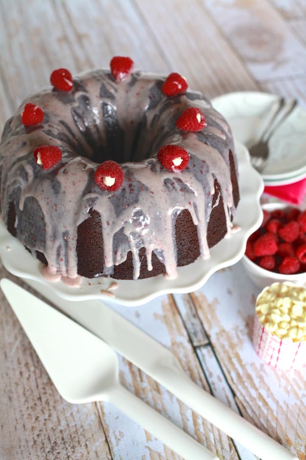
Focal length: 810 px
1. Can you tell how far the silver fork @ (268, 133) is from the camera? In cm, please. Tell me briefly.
Maybe 93.6 centimetres.
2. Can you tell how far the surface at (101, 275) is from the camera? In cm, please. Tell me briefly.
Maybe 73.9 centimetres.
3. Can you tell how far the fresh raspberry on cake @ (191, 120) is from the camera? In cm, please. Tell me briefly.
Maybe 74.5 centimetres.
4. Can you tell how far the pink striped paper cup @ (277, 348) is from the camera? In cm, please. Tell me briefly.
Maybe 73.4 centimetres.
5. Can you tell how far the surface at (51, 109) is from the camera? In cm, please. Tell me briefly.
Maybe 77.8 centimetres.
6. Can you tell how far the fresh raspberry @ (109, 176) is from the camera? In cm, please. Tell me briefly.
Maybe 69.2 centimetres.
